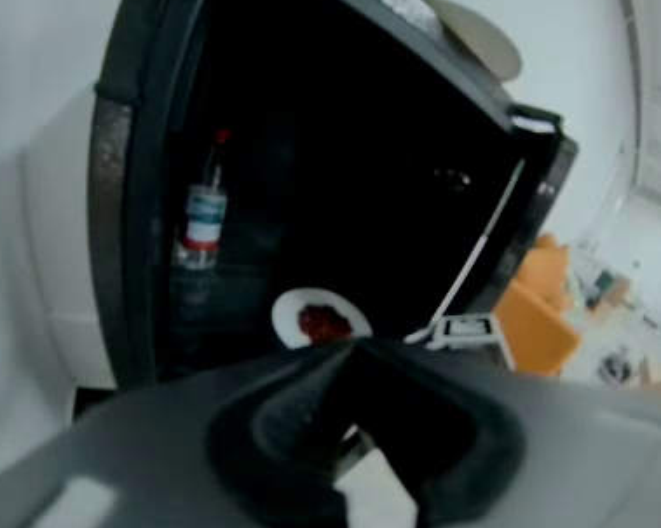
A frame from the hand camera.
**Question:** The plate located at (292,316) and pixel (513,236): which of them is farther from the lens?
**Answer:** the plate located at (292,316)

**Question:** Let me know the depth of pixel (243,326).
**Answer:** ~59.7 centimetres

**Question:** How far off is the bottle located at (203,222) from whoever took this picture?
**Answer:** ~37.5 centimetres

